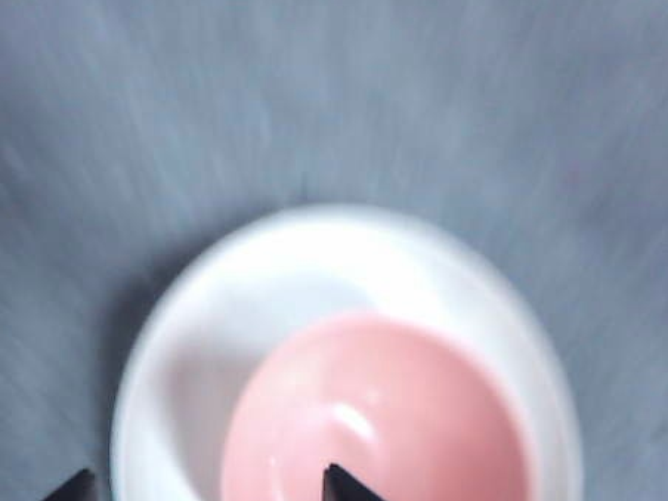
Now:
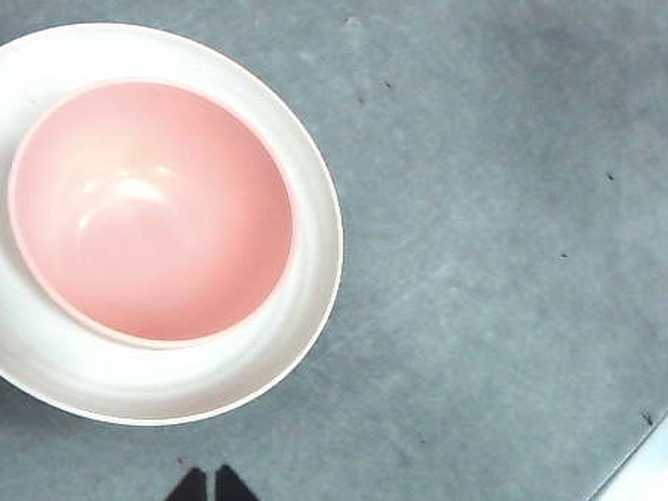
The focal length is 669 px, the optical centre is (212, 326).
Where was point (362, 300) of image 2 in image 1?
out of view
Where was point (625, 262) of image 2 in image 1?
out of view
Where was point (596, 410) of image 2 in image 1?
out of view
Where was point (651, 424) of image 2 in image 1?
out of view
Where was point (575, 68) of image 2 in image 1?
[617, 269]
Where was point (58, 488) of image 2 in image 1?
out of view
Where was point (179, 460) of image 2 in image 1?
out of view
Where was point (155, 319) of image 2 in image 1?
out of view
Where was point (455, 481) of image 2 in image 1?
out of view
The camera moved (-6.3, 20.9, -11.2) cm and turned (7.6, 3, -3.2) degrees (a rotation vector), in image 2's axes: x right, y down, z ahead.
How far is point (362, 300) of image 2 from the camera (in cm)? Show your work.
Same point in image 1: out of view, so can't triangulate
Depth ≈ 36.2 cm
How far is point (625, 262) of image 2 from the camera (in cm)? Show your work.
Same point in image 1: out of view, so can't triangulate
Depth ≈ 42.7 cm
